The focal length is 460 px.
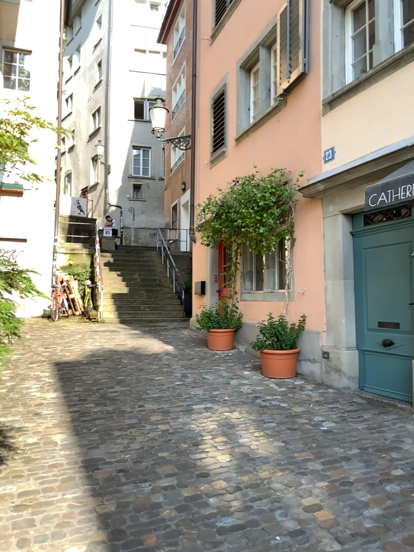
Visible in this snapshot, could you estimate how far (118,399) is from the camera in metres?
4.73

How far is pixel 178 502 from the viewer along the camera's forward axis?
8.85 ft

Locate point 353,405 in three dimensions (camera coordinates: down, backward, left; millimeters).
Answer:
(1306, -4566, -1453)

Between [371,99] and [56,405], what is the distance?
14.7 feet

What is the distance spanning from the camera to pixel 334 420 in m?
4.10

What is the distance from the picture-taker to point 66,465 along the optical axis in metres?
3.17

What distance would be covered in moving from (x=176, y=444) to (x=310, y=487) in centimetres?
112

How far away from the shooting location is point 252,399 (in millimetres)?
4758

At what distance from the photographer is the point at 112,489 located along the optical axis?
285cm

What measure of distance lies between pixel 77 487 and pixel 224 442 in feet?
3.92

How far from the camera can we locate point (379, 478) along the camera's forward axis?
2.97 meters

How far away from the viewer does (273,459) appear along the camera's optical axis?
329cm

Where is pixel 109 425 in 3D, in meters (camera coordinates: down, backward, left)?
(1.31, -3.98, 0.85)

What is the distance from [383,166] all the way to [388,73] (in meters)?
0.95

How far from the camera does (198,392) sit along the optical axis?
4977mm

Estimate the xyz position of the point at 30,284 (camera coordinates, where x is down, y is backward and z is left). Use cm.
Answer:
(4, -198, 77)
